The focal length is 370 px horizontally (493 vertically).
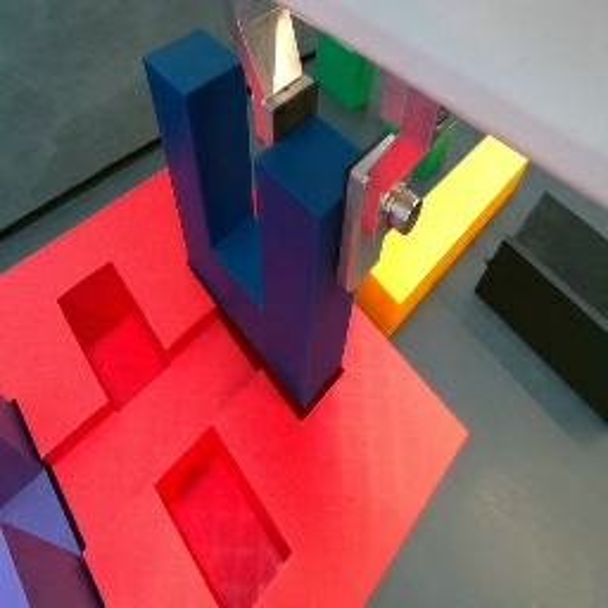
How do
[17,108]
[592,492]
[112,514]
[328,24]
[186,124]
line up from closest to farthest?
[328,24], [186,124], [112,514], [592,492], [17,108]

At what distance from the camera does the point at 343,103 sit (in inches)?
15.92

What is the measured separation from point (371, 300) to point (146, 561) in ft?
0.61

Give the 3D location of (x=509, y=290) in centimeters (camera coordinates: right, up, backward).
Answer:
(16.1, 0.9, -27.9)

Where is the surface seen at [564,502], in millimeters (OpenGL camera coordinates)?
(172, -94, -236)

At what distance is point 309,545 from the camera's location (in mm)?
167

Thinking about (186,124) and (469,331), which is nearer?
(186,124)

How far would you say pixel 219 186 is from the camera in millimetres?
185

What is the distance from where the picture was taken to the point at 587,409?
266mm

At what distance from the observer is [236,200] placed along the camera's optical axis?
0.655 ft

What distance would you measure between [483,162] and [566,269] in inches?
3.72

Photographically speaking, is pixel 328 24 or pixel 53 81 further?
pixel 53 81

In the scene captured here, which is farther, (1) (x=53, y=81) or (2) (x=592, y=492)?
(1) (x=53, y=81)

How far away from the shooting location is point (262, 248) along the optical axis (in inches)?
6.11

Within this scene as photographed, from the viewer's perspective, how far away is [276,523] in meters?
0.17

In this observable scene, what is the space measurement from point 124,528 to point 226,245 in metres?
0.11

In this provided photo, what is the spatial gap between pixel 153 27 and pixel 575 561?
1.447 ft

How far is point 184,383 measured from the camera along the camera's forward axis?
20.6 cm

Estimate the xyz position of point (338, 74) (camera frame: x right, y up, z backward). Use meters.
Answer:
(0.044, 0.185, -0.393)

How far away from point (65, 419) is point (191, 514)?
0.252 feet

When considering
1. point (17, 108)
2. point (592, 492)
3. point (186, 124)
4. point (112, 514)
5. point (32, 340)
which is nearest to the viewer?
point (186, 124)

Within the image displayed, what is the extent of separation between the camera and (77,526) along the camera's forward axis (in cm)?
18.3

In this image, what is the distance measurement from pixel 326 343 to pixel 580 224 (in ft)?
0.84
